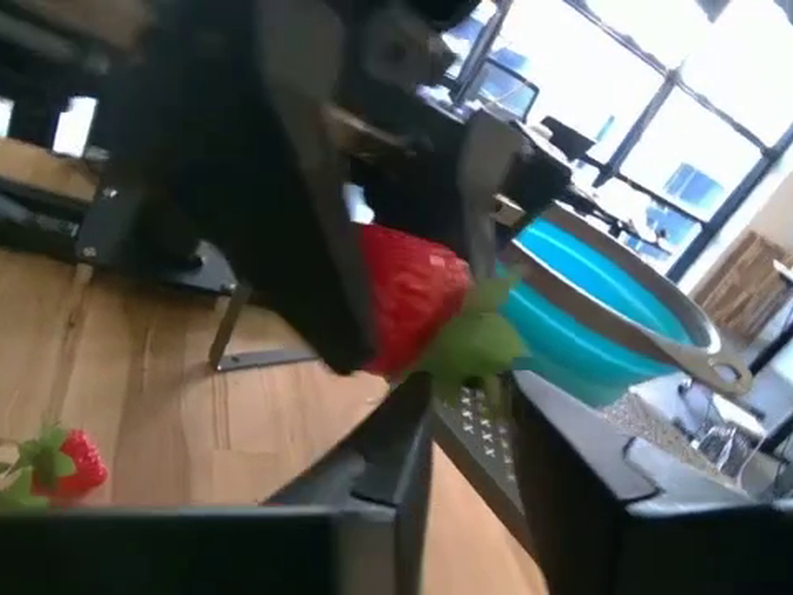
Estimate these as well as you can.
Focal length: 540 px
In the image, the red strawberry located at <418, 273> is, relative to the teal bowl located at <612, 328>, on the left.
versus the red strawberry located at <418, 273>, the teal bowl located at <612, 328> in camera depth: farther
